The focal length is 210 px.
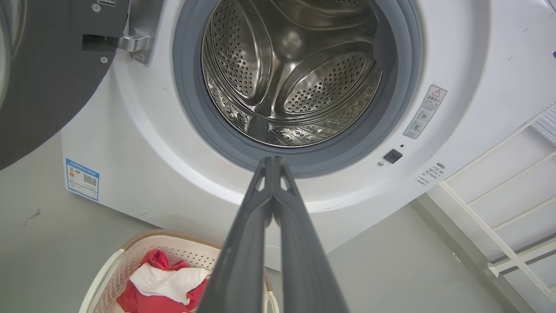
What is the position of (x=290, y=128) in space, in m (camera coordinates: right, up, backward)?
(0.052, 0.081, -0.755)

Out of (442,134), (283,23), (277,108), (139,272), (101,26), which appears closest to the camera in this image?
(101,26)

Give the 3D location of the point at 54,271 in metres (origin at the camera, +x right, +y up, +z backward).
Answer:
(-0.427, -0.234, -0.387)

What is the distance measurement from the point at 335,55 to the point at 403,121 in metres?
0.398

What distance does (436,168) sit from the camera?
0.342 metres

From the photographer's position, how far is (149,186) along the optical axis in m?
0.429

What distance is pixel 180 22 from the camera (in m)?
0.266

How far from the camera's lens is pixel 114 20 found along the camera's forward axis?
8.67 inches

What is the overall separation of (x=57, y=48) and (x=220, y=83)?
0.515 metres

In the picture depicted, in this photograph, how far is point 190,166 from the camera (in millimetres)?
410

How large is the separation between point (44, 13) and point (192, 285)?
485mm

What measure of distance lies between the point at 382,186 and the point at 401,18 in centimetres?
26.6

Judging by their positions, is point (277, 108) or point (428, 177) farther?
point (277, 108)

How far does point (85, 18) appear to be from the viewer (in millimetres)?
199

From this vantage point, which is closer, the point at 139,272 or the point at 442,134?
the point at 442,134

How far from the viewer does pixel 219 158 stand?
1.293 ft

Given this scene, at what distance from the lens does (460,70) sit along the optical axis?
0.267 metres

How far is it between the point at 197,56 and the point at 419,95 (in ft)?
1.064

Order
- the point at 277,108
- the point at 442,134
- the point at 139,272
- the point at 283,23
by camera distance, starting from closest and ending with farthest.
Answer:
the point at 442,134
the point at 139,272
the point at 283,23
the point at 277,108

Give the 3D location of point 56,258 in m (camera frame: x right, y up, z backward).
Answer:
(-0.438, -0.214, -0.403)

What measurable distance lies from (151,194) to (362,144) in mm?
427

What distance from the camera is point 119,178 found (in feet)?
1.390
